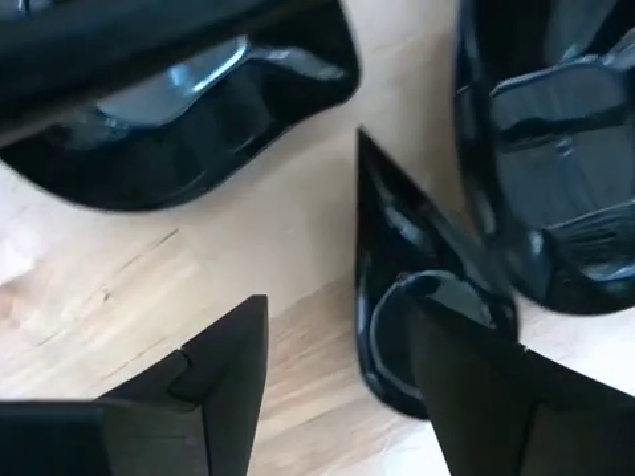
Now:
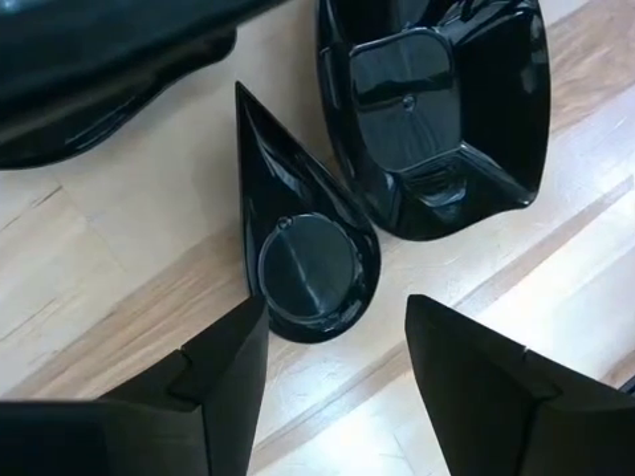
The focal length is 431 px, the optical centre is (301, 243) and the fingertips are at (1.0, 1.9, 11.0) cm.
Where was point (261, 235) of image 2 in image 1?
[377, 291]
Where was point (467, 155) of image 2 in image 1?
out of view
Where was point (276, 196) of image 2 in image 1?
[396, 249]
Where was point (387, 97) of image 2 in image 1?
[536, 135]
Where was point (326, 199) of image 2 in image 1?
[454, 256]
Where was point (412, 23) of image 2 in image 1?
[577, 50]
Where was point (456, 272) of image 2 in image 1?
[626, 356]
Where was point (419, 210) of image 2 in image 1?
[577, 279]
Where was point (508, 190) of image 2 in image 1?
out of view
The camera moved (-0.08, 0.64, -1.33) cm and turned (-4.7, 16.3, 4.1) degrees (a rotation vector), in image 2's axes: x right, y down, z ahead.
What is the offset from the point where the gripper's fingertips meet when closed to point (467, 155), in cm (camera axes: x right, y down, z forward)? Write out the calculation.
Same point in image 1: out of view, so can't triangulate
Depth by eye ≈ 15.1 cm
Right of the camera = (x − centre x) × depth ÷ focal length = (467 − 301) × 15.1 ÷ 431 = 5.8 cm
Down from the camera = (y − centre y) × depth ÷ focal length = (155 − 243) × 15.1 ÷ 431 = -3.1 cm
From the fingertips = (right, down, depth) − fingertips = (5.8, -3.1, 15.1) − (1.0, 1.9, 11.0) = (4.8, -5.0, 4.1) cm
Is that point where the fingertips would close? no
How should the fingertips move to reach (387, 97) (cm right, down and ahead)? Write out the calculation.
Same point in image 1: (536, 135)
Lens distortion: small
Without the rotation = (536, 135) rotated by (4.7, -16.3, -4.1) degrees = (390, 98)
Parallax in x = 390 − 387 = 3 px, too small to triangulate
Depth by eye ≈ 13.3 cm
Right of the camera = (x − centre x) × depth ÷ focal length = (387 − 301) × 13.3 ÷ 431 = 2.7 cm
Down from the camera = (y − centre y) × depth ÷ focal length = (97 − 243) × 13.3 ÷ 431 = -4.5 cm
From the fingertips = (right, down, depth) − fingertips = (2.7, -4.5, 13.3) − (1.0, 1.9, 11.0) = (1.7, -6.4, 2.3) cm
Is that point where the fingertips would close? no
